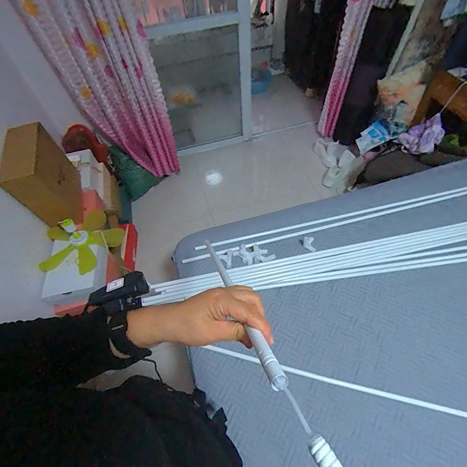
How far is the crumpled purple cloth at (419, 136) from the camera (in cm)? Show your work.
Edge pixels: (392, 141), (440, 115)
Real span ≈ 31.9 cm
Span in the image = √((440 - 392)² + (141 - 115)²) = 55 px
Focal length ≈ 260 px
Depth = focal length · real span / span in the image = 260 · 31.9 / 55 = 150.8 cm
